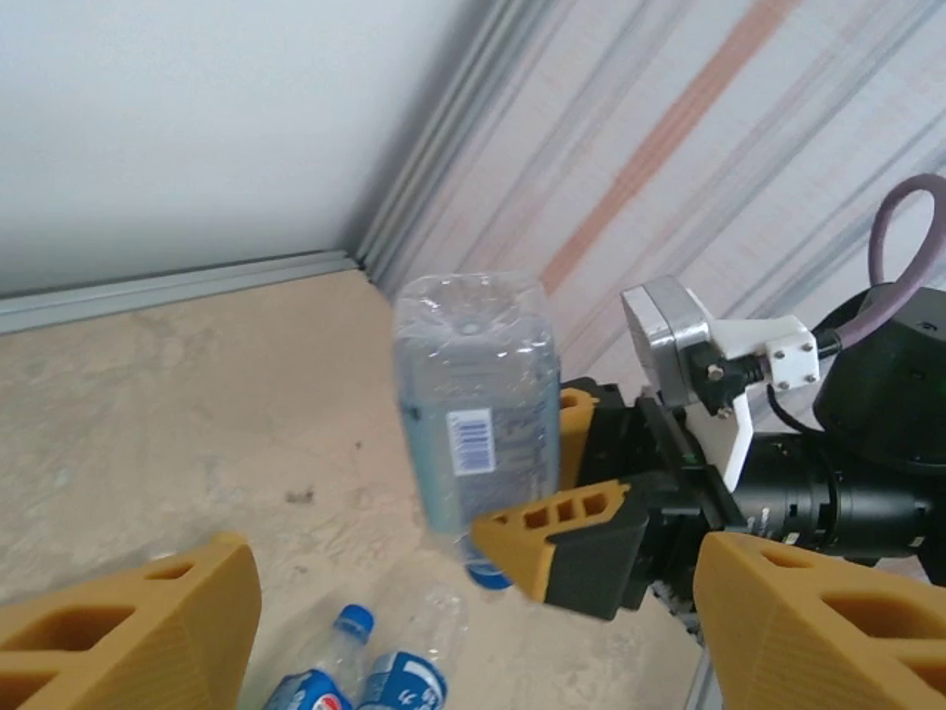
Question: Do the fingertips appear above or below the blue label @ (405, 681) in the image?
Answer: The fingertips appear above the blue label @ (405, 681) in the image.

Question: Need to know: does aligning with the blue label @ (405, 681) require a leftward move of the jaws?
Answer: yes

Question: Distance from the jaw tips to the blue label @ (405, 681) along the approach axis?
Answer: In the pointing direction, the distance still to close between the jaws and the blue label @ (405, 681) is 21.0 centimeters.

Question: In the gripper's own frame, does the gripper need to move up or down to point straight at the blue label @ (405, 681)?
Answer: In the gripper's own frame, the vertical direction toward the blue label @ (405, 681) is down.

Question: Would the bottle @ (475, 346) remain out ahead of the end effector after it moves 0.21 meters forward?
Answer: no

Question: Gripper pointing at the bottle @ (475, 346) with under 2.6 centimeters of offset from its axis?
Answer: yes

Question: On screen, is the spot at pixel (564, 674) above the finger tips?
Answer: No.

